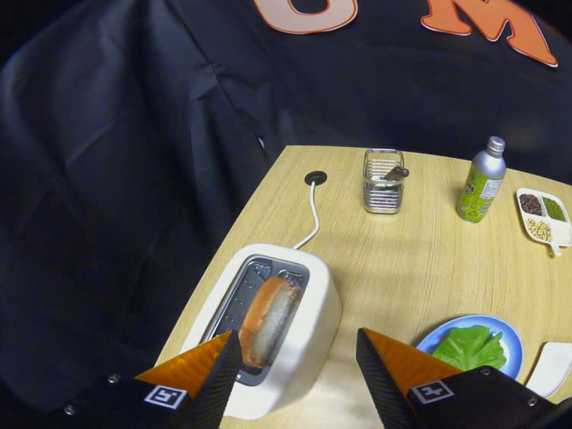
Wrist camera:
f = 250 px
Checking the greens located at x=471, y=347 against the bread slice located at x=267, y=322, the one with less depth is the bread slice.
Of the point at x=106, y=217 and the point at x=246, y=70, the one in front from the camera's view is the point at x=106, y=217.
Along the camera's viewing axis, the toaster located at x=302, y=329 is 0.202 m out.
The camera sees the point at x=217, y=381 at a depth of 0.083 m.
